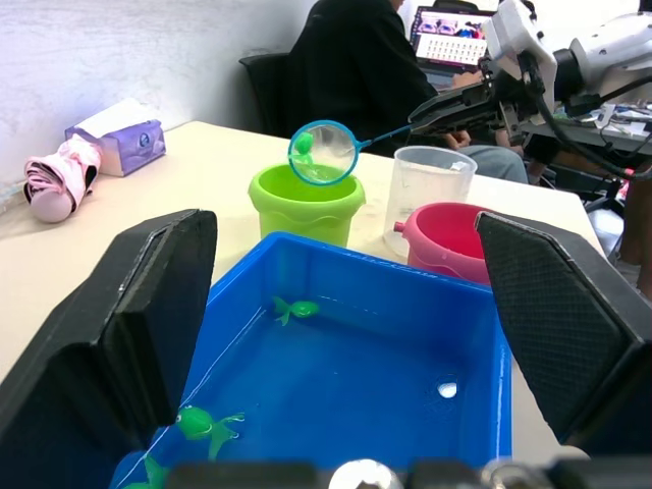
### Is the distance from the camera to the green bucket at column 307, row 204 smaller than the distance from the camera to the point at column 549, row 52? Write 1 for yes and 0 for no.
0

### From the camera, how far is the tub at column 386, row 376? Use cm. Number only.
31.1

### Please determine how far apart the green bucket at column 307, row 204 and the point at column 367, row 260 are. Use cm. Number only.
8.8

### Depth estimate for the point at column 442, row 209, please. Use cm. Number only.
39.2

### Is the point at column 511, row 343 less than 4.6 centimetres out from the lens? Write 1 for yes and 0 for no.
0

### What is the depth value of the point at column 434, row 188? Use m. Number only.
0.445

